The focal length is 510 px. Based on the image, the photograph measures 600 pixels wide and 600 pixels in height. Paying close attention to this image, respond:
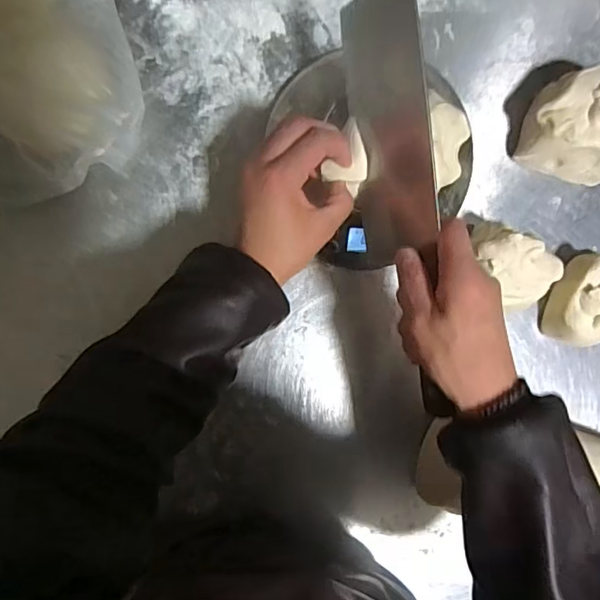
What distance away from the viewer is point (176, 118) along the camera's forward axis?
48.2cm

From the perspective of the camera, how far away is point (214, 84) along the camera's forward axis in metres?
0.483

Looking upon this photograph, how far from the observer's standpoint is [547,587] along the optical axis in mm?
307

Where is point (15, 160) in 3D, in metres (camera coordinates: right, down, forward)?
(-0.225, -0.108, 0.408)

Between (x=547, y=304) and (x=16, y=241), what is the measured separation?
1.682 ft

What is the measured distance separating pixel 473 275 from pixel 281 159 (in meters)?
0.154

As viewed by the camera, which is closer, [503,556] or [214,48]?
[503,556]

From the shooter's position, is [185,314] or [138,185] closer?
[185,314]

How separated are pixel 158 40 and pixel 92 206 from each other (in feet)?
0.516

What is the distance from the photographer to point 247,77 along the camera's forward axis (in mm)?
486

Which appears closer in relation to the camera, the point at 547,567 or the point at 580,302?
the point at 547,567

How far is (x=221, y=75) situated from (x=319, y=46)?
0.307 ft

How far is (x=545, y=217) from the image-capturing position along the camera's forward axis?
20.76 inches

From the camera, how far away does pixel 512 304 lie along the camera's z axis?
1.607 feet

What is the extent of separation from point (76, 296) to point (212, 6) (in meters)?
0.286

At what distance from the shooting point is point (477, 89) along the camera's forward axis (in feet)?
1.682

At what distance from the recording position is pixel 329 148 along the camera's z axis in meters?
0.390

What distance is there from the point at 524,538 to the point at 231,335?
0.767 feet

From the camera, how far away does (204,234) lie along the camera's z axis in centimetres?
49.4

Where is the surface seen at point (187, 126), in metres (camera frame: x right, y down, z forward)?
(-0.104, -0.156, 0.484)

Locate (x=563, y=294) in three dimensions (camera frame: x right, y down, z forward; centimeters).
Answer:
(25.4, -0.2, 50.8)
